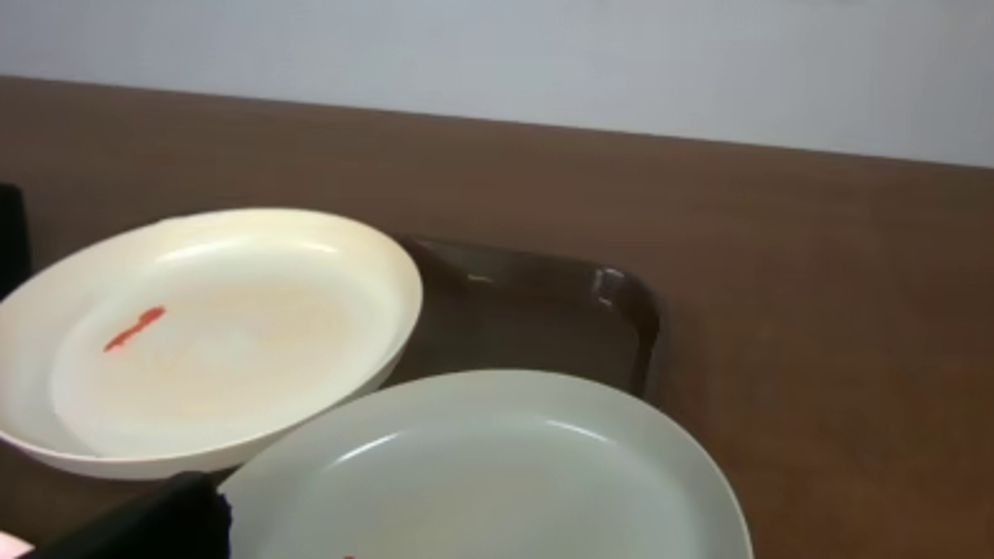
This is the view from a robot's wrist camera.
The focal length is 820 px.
<question>how far do the fingers have to go forward to get to the plate at [225, 321]
A. 137 millimetres
B. 270 millimetres</question>
<answer>B</answer>
<question>The plate at [225, 321], left of the hand or right of it?
A. right
B. left</question>
<answer>B</answer>
